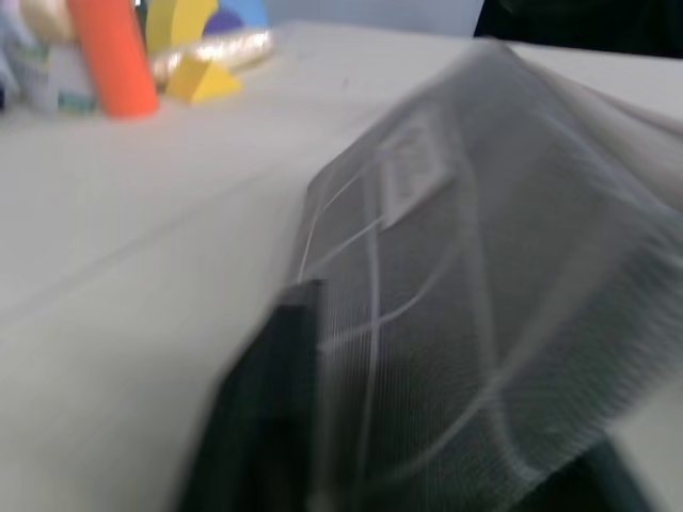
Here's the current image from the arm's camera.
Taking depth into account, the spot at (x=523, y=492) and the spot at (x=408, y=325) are 4.6 centimetres apart.
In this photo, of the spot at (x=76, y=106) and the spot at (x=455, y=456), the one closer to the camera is the spot at (x=455, y=456).
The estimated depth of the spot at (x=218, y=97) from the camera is 46.6 centimetres.
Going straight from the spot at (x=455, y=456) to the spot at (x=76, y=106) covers 50.7 centimetres.
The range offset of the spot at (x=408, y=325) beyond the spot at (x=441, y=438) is 2.9 centimetres.
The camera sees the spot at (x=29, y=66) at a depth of 43.0 centimetres.
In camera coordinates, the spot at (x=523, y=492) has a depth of 5.6 centimetres.
